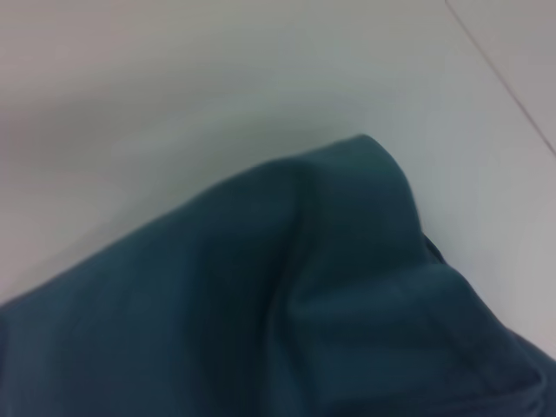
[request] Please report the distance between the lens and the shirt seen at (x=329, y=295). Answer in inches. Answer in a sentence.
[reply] The camera sees the shirt seen at (x=329, y=295) at a depth of 9.3 in.
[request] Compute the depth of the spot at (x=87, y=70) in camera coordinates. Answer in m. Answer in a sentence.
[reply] The spot at (x=87, y=70) sits 0.280 m from the camera.
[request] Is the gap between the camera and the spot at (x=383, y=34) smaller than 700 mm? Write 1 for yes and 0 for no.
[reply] 1
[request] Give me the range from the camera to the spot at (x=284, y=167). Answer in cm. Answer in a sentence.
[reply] Looking through the camera, the spot at (x=284, y=167) is about 26.2 cm away.
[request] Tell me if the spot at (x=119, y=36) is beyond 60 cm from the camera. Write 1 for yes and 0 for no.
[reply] 0
